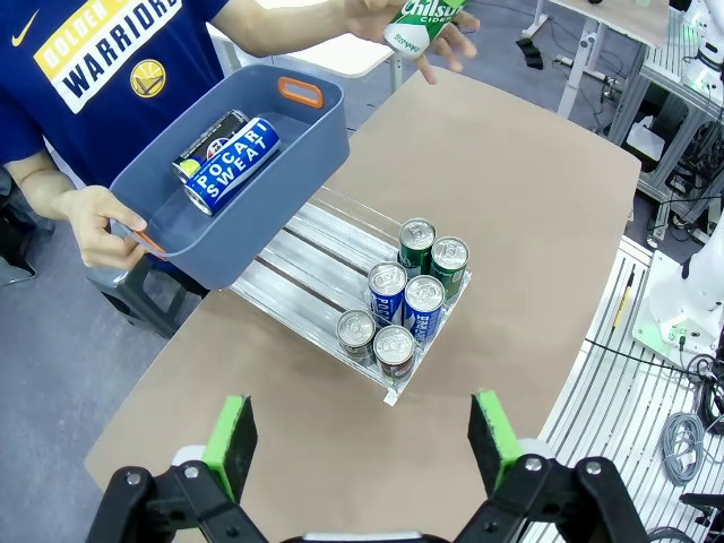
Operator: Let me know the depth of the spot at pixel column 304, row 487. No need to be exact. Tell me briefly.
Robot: 55 cm from the camera.
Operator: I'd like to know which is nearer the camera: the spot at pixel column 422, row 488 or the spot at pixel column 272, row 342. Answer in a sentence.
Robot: The spot at pixel column 422, row 488 is closer to the camera.
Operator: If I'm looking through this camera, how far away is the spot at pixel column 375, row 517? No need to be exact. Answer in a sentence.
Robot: I'd say 52 cm.
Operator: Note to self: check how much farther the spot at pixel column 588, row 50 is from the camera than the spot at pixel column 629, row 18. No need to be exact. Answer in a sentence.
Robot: That's about 20 cm.
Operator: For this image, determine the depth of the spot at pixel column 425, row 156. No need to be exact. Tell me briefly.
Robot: Depth: 80 cm.
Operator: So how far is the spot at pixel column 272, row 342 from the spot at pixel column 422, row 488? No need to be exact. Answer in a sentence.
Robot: The distance is about 33 cm.
